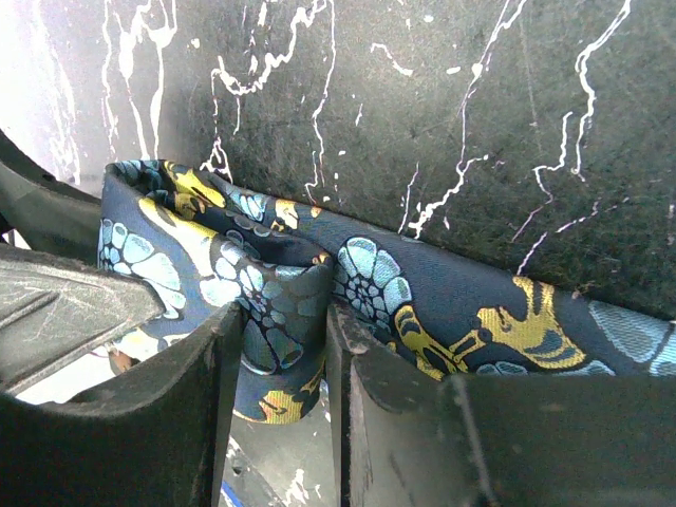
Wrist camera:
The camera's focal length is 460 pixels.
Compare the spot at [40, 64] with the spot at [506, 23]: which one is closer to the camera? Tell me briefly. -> The spot at [506, 23], by the look of it.
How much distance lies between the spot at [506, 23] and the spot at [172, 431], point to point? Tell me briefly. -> Looks like 9.6 cm.
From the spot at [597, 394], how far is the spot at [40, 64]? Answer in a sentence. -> I get 33.6 cm.
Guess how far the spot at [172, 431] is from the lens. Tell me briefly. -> Roughly 7.0 cm.
